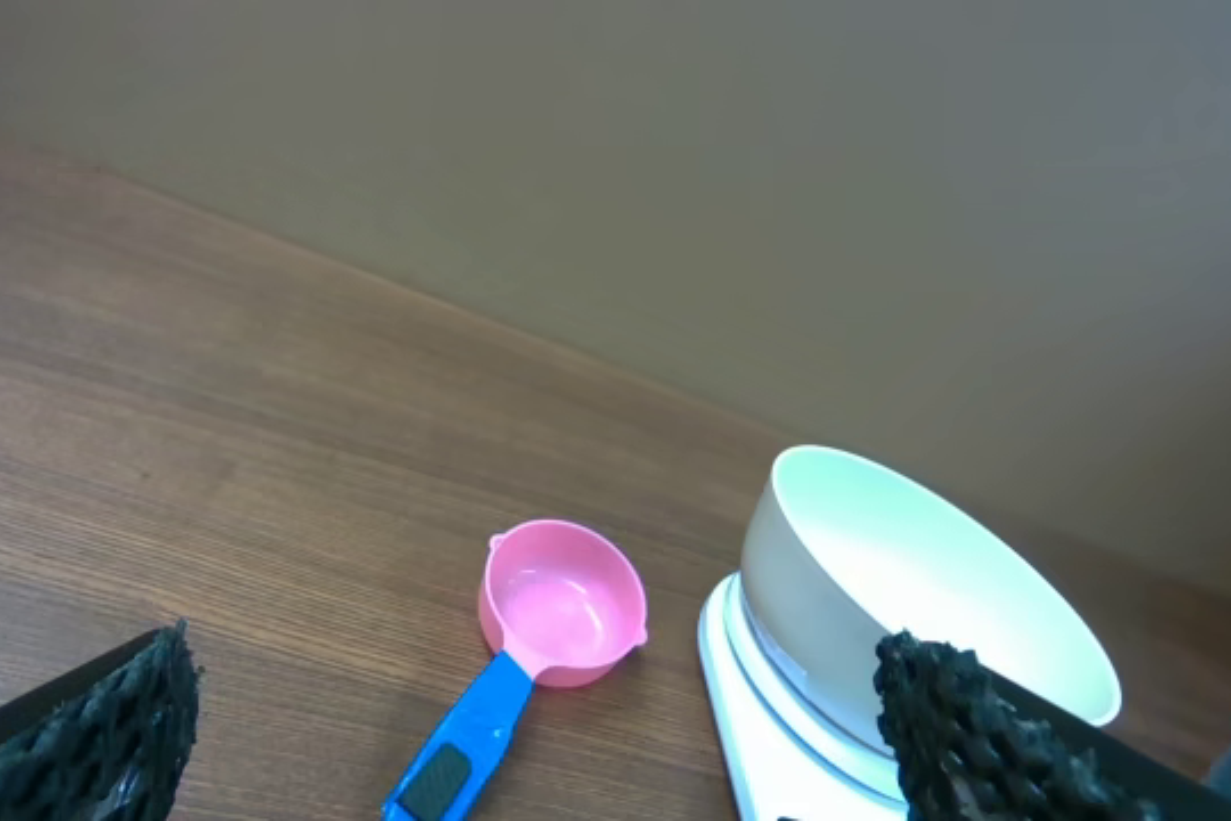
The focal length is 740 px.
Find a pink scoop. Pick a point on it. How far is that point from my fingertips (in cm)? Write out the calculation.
Where the fingertips would meet: at (549, 674), depth ≈ 9.5 cm
Pink scoop: at (561, 603), depth ≈ 34.9 cm
Forward = object depth − fingertip depth = 34.9 − 9.5 = 25.4 cm
Right of the fingertips ≈ 0.3 cm
Down from the fingertips ≈ 5.6 cm
Total distance = √(forward² + right² + down²) = √(25.4² + 0.3² + 5.6²) = 26.0 cm
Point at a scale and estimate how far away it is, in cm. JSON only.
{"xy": [810, 776], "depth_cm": 30.2}
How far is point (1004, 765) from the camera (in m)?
0.075
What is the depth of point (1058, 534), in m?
0.746
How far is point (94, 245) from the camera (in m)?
0.446
